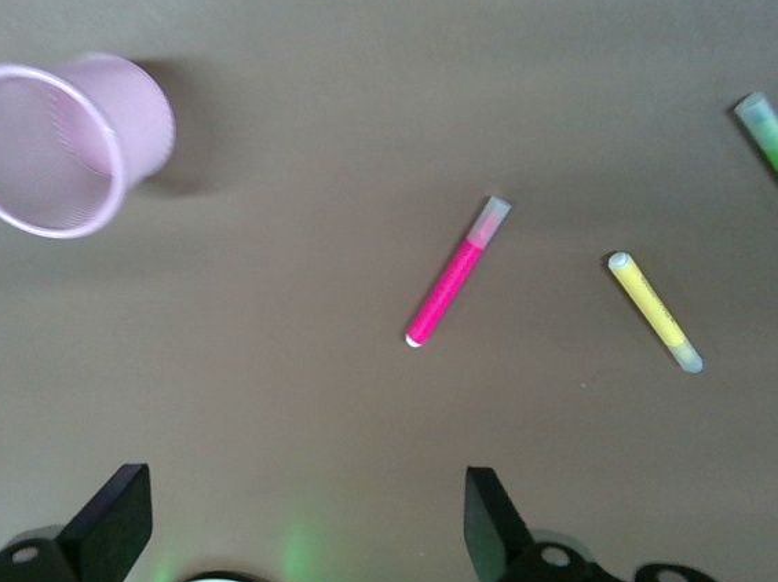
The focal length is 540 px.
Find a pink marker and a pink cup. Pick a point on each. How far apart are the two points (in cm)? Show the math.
Pink marker: pixel (455, 273), depth ≈ 39.6 cm
Pink cup: pixel (50, 147), depth ≈ 34.8 cm
Offset in the image plane ≈ 28.7 cm
Depth offset = 39.6 − 34.8 = 4.8 cm
Distance = √(offset in the image plane² + depth offset²) = √(28.7² + 4.8²) = 29.1 cm
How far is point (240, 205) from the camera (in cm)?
38.5
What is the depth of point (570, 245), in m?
0.391
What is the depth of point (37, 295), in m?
0.431
